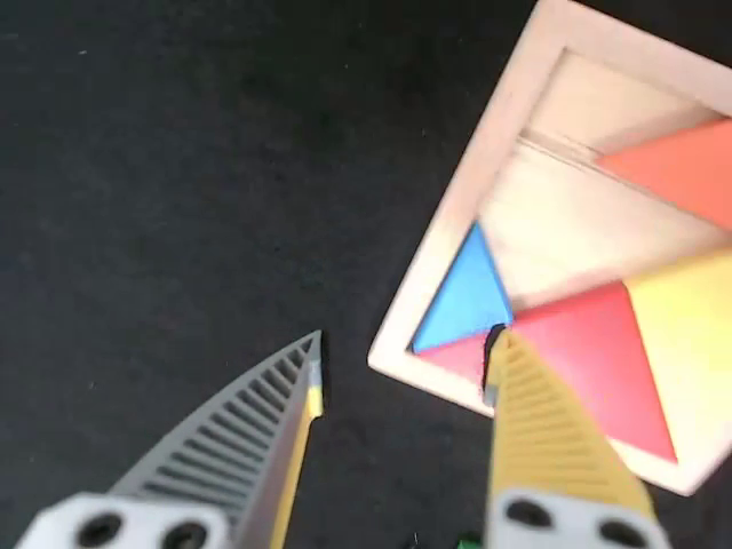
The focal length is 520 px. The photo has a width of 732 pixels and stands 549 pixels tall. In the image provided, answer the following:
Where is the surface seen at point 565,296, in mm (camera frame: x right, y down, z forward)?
(66, 9, 163)

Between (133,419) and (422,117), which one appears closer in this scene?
(422,117)

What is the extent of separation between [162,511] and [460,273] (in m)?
0.113

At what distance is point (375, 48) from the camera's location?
146 millimetres

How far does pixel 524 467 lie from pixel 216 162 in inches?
4.94

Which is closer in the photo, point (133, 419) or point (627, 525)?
point (627, 525)

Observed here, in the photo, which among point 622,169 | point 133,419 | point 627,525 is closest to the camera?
point 627,525

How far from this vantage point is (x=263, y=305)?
181 millimetres

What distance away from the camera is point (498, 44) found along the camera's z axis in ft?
0.463

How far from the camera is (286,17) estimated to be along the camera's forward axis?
0.146 metres

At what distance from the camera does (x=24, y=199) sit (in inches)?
7.08

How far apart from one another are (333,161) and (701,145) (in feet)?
0.329

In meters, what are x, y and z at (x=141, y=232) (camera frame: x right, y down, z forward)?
(-0.072, -0.012, 0.178)

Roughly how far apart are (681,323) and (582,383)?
0.111 ft

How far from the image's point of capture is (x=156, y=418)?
8.08 inches

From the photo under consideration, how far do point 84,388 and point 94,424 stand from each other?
0.057ft

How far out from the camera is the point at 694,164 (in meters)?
0.139

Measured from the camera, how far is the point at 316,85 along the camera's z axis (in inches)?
5.98

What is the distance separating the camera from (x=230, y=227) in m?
0.172

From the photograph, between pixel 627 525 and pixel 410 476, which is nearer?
pixel 627 525

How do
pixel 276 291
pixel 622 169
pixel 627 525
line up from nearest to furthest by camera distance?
pixel 627 525 < pixel 622 169 < pixel 276 291

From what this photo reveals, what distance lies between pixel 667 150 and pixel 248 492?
0.436 ft

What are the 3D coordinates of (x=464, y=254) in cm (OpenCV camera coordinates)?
(3.4, -0.4, 16.1)
